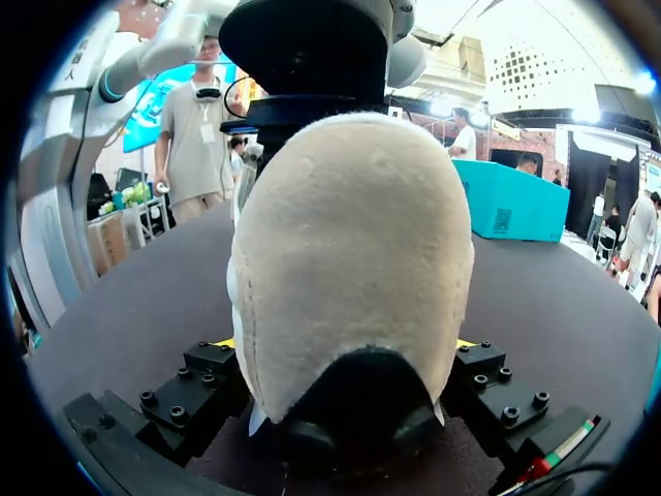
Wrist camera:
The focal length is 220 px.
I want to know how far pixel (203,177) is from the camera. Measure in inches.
32.8
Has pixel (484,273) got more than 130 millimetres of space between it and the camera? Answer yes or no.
Yes.
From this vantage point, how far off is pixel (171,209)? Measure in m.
0.786
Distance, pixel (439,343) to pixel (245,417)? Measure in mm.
102
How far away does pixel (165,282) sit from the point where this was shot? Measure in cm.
18.7
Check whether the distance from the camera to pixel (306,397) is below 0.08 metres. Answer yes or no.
Yes.
